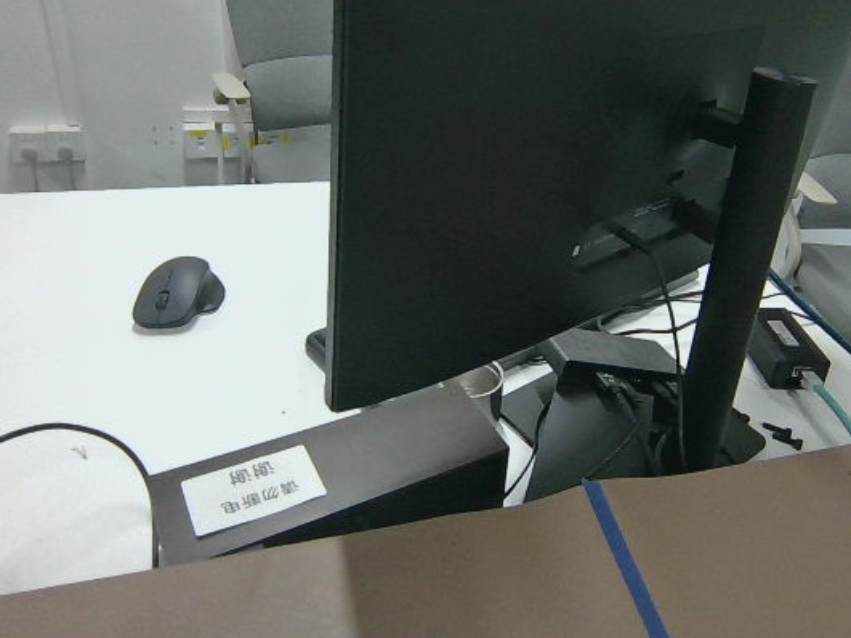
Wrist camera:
Question: Measure the mouse seen at (180, 292) to the black monitor seen at (553, 36), straight line. Measure in centimeters.
Answer: 50.4

Question: teleop here, will the mouse seen at (180, 292) fit between the pads at 20 centimetres open? (yes/no)
Answer: Yes

Question: The mouse seen at (180, 292) and the black monitor seen at (553, 36): which one is nearer to the camera?
Answer: black monitor

